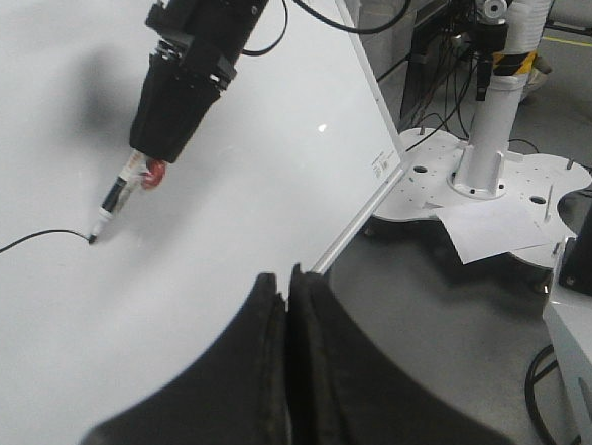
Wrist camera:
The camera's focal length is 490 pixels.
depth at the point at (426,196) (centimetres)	201.1
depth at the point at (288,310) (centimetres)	11.4
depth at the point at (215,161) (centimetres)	50.0
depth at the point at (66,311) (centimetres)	37.9
